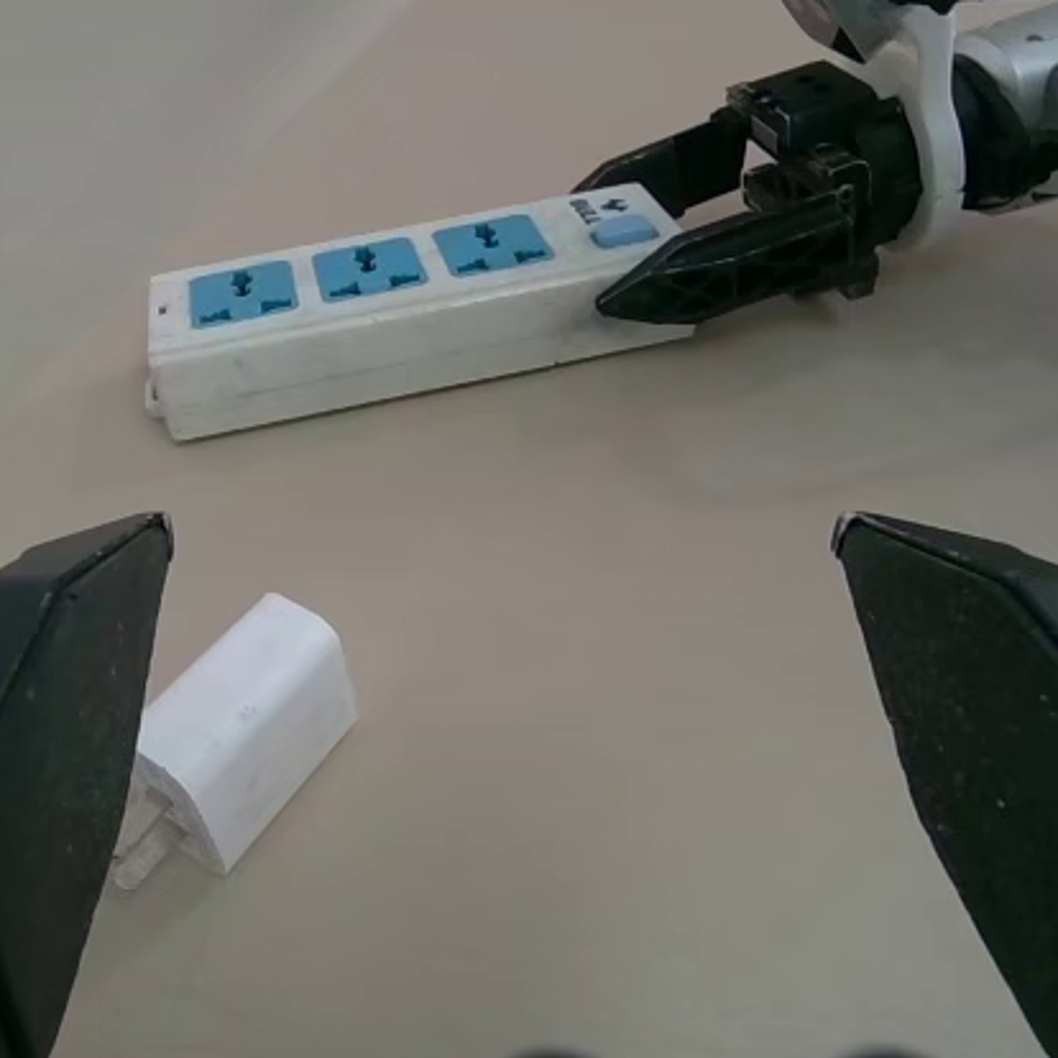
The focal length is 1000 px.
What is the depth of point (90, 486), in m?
0.306
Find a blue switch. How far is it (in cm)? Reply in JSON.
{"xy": [629, 228], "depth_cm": 32.5}
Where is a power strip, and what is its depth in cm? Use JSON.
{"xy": [453, 302], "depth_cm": 31.0}
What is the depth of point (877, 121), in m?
0.304
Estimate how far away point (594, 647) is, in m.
0.245
